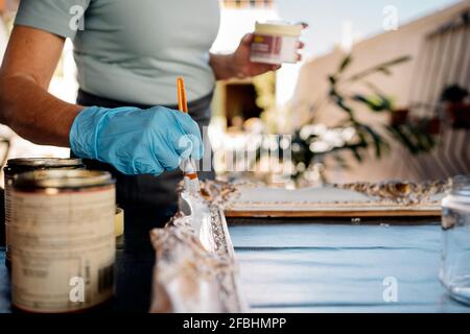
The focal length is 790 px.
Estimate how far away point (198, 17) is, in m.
1.367
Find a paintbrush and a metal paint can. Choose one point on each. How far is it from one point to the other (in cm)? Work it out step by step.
Paintbrush: pixel (188, 161), depth ≈ 102.5 cm
Metal paint can: pixel (62, 240), depth ≈ 71.0 cm
Difference in the image plane ≈ 12.1 cm
Depth difference = 102.5 - 71.0 = 31.5 cm
Total distance = sqrt(difference in the image plane^2 + depth difference^2) = sqrt(12.1^2 + 31.5^2) = 33.7 cm
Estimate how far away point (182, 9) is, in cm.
132.4
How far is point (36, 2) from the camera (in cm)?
113.6
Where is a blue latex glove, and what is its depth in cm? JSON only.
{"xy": [136, 138], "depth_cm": 98.1}
